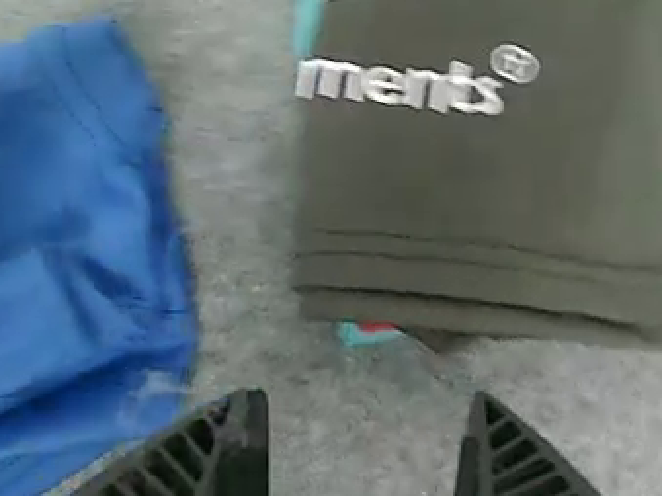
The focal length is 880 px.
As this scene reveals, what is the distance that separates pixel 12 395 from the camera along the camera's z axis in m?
0.283

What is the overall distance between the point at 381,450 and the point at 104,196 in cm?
13.3

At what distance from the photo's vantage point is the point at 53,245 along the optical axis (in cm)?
29.7

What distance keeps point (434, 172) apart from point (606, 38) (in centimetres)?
7.4

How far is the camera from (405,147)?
288 millimetres

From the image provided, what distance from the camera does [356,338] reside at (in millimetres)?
316

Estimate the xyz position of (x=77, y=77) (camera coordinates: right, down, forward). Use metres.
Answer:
(-0.088, -0.059, 0.309)

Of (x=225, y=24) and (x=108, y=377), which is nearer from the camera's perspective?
(x=108, y=377)

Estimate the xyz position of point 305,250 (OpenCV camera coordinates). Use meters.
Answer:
(-0.008, 0.001, 0.280)

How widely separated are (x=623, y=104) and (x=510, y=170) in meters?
0.043

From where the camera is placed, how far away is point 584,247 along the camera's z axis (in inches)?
10.80

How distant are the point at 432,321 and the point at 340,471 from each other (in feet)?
0.248

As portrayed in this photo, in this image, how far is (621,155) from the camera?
0.283 m

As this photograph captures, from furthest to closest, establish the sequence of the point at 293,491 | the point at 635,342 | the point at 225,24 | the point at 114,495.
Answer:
1. the point at 225,24
2. the point at 293,491
3. the point at 635,342
4. the point at 114,495

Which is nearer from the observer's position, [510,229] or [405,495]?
[510,229]

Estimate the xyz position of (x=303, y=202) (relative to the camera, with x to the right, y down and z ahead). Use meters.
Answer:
(-0.009, -0.015, 0.286)

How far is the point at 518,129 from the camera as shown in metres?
0.289

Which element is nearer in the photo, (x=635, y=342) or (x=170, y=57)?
(x=635, y=342)

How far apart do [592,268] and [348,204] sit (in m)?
0.079

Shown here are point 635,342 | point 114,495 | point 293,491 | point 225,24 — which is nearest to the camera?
point 114,495

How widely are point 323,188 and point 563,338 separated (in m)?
0.089

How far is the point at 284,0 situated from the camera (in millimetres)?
352

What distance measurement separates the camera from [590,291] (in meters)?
0.270
